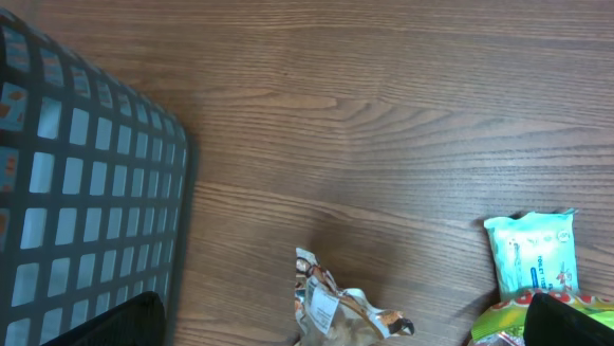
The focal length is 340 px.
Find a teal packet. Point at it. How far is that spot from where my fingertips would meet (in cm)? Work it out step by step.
Where the fingertips would meet: pixel (336, 313), depth ≈ 9.5 cm
Teal packet: pixel (532, 238), depth ≈ 32.4 cm
Ahead = object depth - fingertip depth = 32.4 - 9.5 = 22.9 cm
Right of the fingertips ≈ 18.3 cm
Down from the fingertips ≈ 1.1 cm
Distance = sqrt(ahead^2 + right^2 + down^2) = sqrt(22.9^2 + 18.3^2 + 1.1^2) = 29.3 cm
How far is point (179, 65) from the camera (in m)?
0.443
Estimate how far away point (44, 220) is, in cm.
22.2
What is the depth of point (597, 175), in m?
0.349
